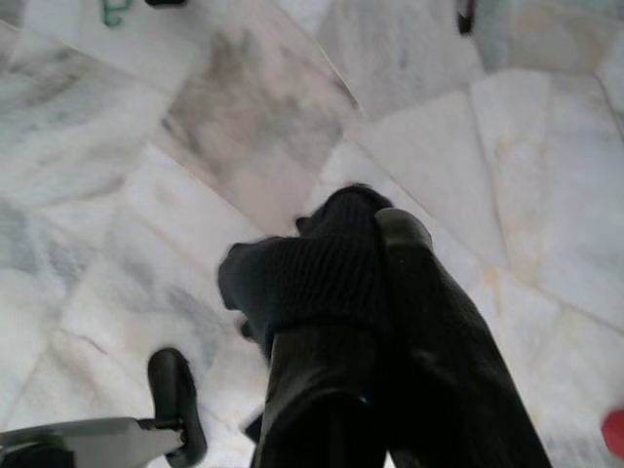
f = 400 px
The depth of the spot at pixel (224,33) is 721 mm.
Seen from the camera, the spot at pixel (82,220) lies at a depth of 692 mm.
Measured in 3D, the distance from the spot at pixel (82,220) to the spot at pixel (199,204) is 211 mm.
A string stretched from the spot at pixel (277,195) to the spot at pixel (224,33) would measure 320 mm.
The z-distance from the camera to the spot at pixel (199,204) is 685 mm.
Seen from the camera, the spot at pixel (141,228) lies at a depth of 685 mm.
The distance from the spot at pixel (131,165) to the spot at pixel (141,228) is 117 mm.
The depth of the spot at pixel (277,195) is 680 mm.
